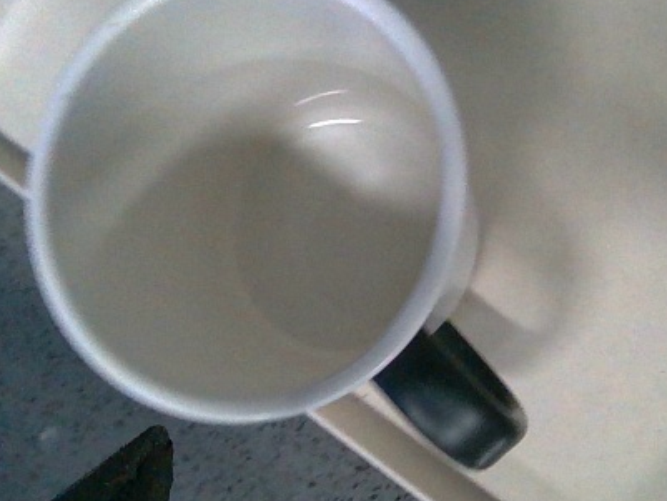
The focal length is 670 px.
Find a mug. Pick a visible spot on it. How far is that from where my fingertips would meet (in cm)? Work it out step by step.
Where the fingertips would meet: pixel (445, 449), depth ≈ 10.0 cm
Mug: pixel (253, 225), depth ≈ 21.9 cm
Forward = object depth − fingertip depth = 21.9 − 10.0 = 11.9 cm
Right of the fingertips ≈ -5.4 cm
Down from the fingertips ≈ -4.7 cm
Total distance = √(forward² + right² + down²) = √(11.9² + (-5.4)² + (-4.7)²) = 13.9 cm
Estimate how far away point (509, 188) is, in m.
0.204
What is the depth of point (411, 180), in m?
0.210
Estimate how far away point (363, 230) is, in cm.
21.2
